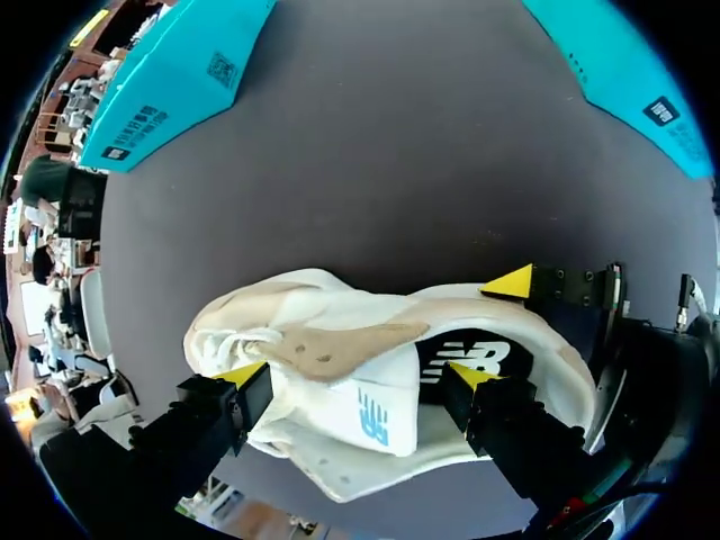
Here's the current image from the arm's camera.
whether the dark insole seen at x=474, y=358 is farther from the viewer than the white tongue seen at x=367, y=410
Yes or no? yes
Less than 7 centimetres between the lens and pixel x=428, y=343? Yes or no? no
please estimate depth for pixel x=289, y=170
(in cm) approximately 19.0 centimetres
